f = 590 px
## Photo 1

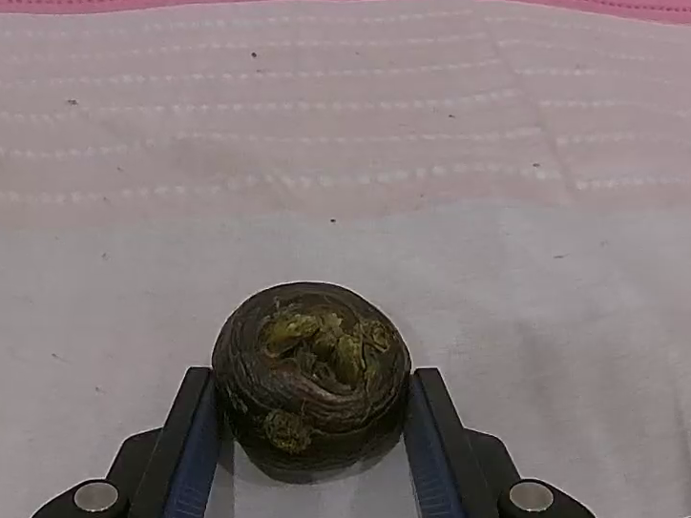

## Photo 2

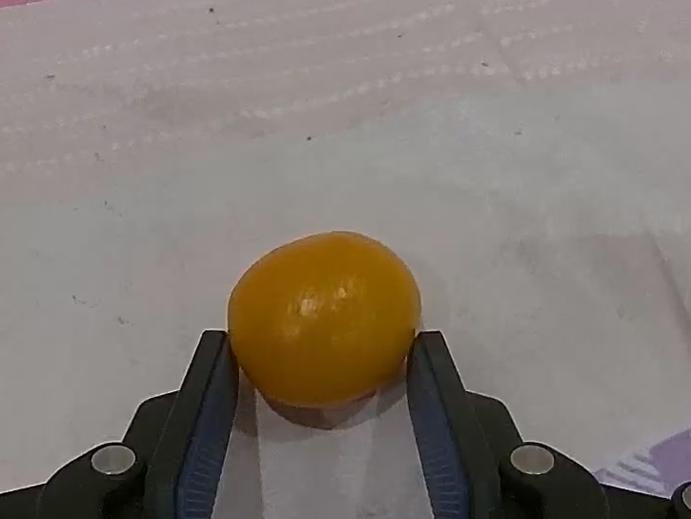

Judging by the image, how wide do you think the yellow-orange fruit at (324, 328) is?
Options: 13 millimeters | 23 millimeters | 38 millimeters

38 millimeters

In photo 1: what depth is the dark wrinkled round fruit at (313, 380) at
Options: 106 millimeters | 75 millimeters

106 millimeters

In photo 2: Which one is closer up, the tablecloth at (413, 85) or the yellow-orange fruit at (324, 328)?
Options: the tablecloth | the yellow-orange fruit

the yellow-orange fruit

